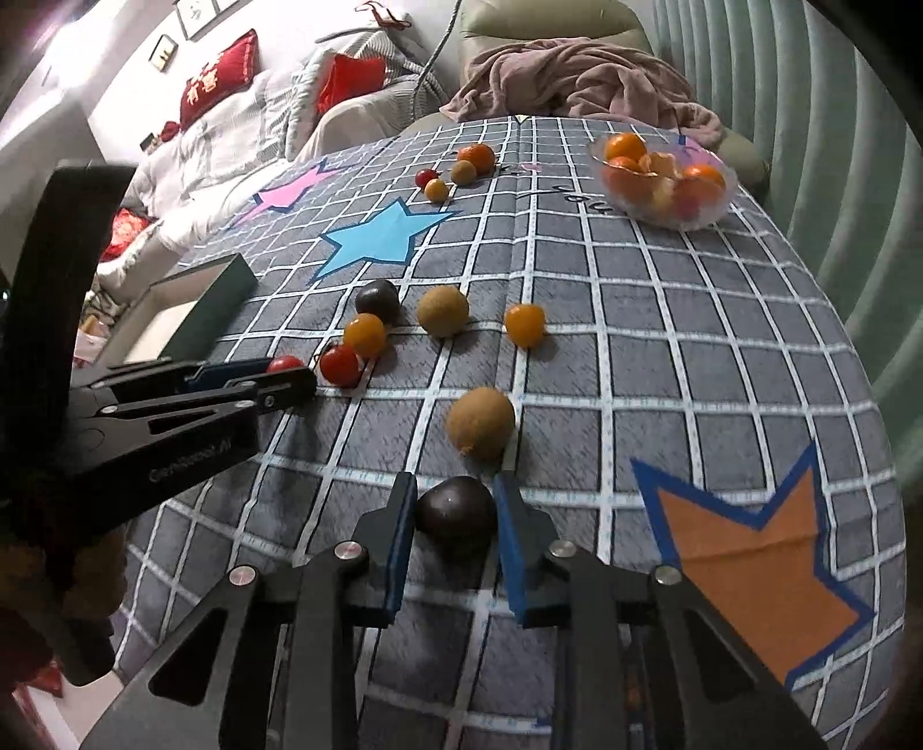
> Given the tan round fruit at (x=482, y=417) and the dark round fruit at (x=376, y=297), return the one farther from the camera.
the dark round fruit
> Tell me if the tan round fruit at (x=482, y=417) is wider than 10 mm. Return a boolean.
true
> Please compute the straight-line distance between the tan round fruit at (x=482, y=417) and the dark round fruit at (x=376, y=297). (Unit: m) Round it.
0.10 m
